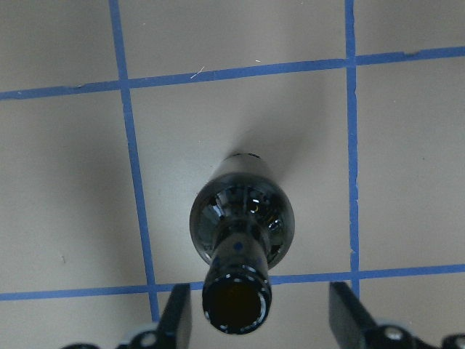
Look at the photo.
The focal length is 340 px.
Q: Calculate the tool-frame translation, excluding approach, that aligns the gripper with the bottle at <241, 223>.
A. left 0.008 m / up 0.027 m
B. left 0.008 m / down 0.027 m
A: A
Q: What forward distance along the tool axis separates the fingertips from the bottle at <241, 223>?
A. 0.021 m
B. 0.074 m
C. 0.040 m
A: C
